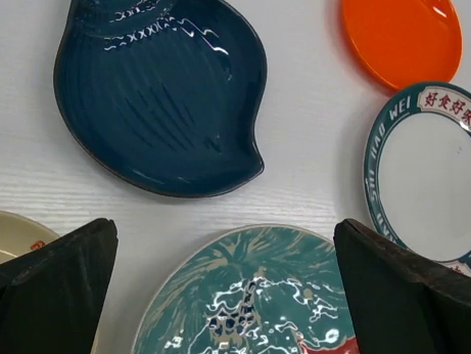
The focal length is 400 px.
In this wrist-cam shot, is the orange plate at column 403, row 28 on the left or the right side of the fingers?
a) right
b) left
a
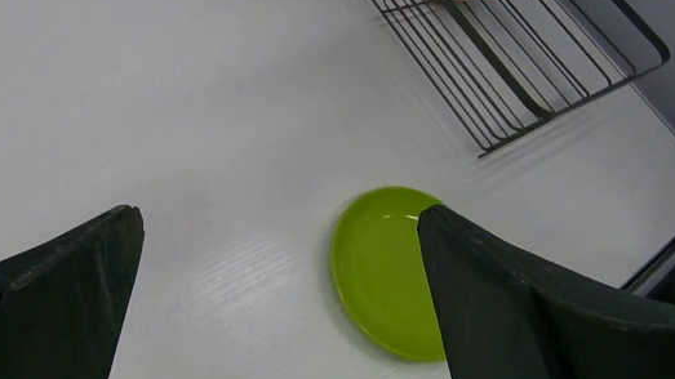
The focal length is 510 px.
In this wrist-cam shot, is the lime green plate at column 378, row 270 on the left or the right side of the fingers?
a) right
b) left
a
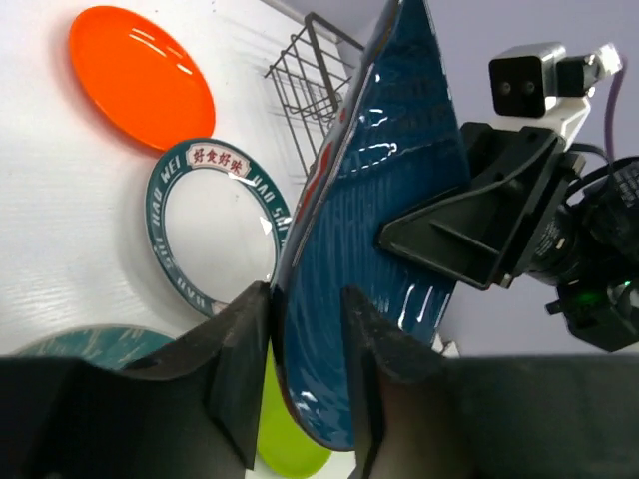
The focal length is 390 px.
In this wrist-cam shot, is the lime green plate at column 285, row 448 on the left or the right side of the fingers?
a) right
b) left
b
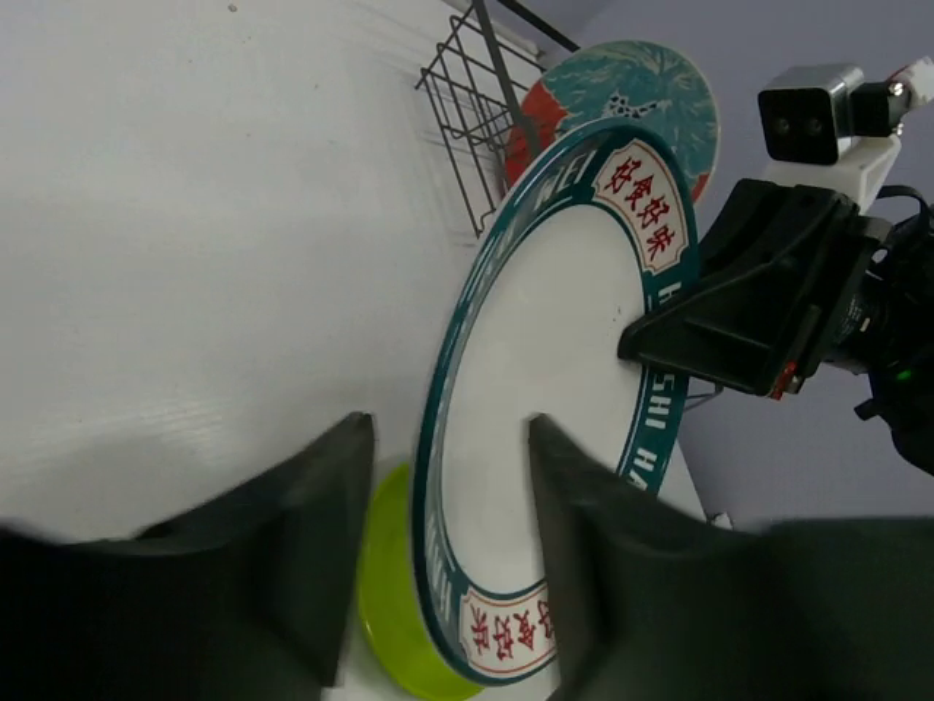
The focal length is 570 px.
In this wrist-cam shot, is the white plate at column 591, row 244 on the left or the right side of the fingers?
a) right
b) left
a
